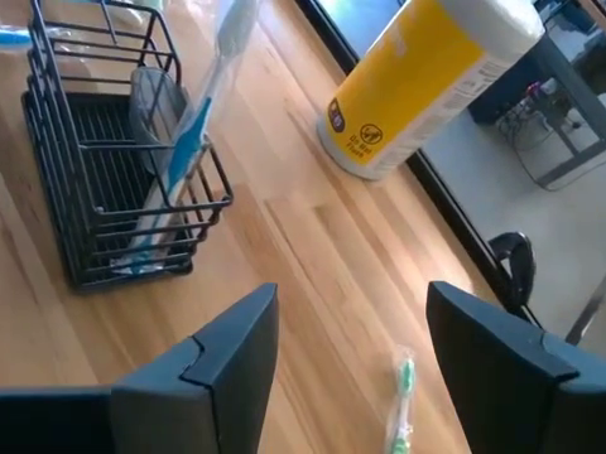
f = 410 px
Query: the depth at the surface at (446, 198)? Answer in a sentence.
Result: The surface at (446, 198) sits 49.2 cm from the camera.
Query: The surface at (510, 323) and the surface at (120, 303): distance? Answer in a sentence.
Result: As the crow flies, the surface at (510, 323) to the surface at (120, 303) is 24.8 cm.
Query: Which of these is closer to the viewer: the surface at (529, 167) or the surface at (120, 303)? Answer in a sentence.
Result: Between the surface at (529, 167) and the surface at (120, 303), the one that comes first in depth is the surface at (120, 303).
Query: Roughly how far is the surface at (529, 167) from the surface at (35, 178) in the actual scene? Answer in a sentence.
Result: As the crow flies, the surface at (529, 167) to the surface at (35, 178) is 307.2 cm.
Query: So is the surface at (35, 178) further from the camera than 21 cm, would you say? (Y/N)
Result: Y.
Query: is the surface at (510, 323) nearer to camera compared to the surface at (147, 73)
(Y/N)
Result: Y.
Query: At what distance from the camera does the surface at (412, 68) appear? Answer in a sentence.
Result: The camera sees the surface at (412, 68) at a depth of 34.9 cm.
Query: What distance separates the surface at (446, 198) from the surface at (147, 73)? Answer in a sentence.
Result: From the surface at (446, 198) to the surface at (147, 73) it is 36.5 cm.
